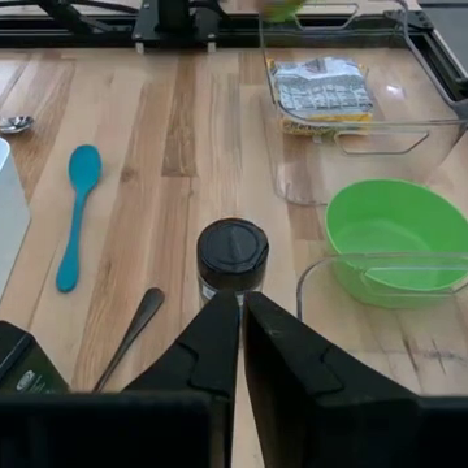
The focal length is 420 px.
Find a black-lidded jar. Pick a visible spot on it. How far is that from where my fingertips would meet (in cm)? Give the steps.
Where the fingertips would meet: at (242, 308), depth ≈ 10.9 cm
Black-lidded jar: at (232, 246), depth ≈ 25.7 cm
Forward = object depth − fingertip depth = 25.7 − 10.9 = 14.8 cm
Right of the fingertips ≈ 0.8 cm
Down from the fingertips ≈ -1.3 cm
Straight-line distance = √(forward² + right² + down²) = √(14.8² + 0.8² + (-1.3)²) = 14.9 cm
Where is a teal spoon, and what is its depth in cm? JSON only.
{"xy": [85, 163], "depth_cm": 45.4}
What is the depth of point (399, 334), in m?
0.332
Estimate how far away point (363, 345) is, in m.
0.328
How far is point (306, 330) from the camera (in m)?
0.078
